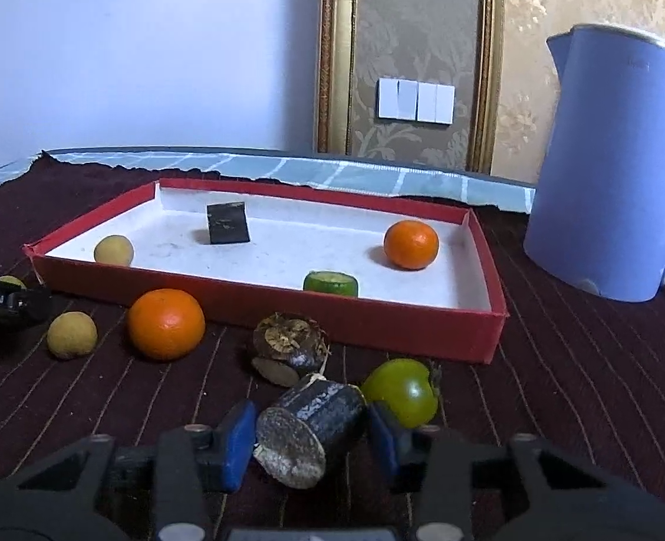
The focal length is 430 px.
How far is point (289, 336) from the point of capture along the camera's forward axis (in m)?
0.218

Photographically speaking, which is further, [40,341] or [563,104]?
[563,104]

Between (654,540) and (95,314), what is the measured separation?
0.971ft

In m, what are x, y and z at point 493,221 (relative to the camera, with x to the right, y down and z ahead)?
(0.174, -0.055, 0.457)

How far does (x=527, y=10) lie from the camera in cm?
87.1

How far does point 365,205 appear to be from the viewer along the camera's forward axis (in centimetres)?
40.0

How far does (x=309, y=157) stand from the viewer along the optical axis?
680mm

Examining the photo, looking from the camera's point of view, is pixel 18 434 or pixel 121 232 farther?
pixel 121 232

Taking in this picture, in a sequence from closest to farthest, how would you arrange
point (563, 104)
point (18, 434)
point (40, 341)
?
point (18, 434) < point (40, 341) < point (563, 104)

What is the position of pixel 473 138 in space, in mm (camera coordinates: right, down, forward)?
(327, -308, 955)

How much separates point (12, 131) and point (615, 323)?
1.375m

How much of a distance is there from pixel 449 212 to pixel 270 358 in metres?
0.242

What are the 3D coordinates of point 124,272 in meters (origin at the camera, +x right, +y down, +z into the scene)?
(-0.126, 0.000, 0.247)

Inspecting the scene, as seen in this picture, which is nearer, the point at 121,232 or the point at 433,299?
the point at 433,299

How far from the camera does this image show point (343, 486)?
160 millimetres

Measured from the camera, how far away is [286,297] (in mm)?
232

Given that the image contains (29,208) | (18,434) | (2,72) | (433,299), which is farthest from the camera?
(2,72)

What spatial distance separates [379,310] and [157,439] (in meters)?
0.127

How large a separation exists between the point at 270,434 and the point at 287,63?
98.9cm

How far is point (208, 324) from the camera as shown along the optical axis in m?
0.254

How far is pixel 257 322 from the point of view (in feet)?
0.806

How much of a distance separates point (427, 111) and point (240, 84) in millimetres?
437

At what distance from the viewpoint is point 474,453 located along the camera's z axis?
0.284 ft
